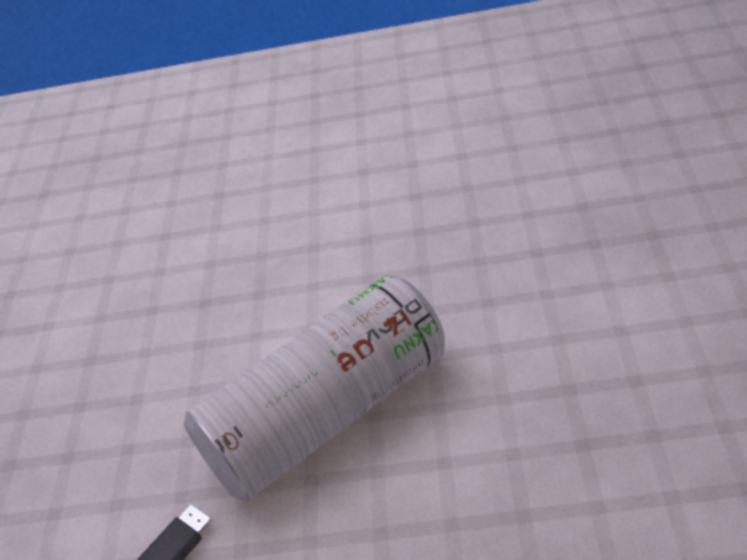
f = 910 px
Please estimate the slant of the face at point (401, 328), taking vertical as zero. 47 deg
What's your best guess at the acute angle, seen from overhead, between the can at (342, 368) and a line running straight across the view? 38 deg
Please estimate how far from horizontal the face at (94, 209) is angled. 0 deg
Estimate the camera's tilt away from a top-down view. 45 deg
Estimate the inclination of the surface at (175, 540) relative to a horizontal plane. 1 deg
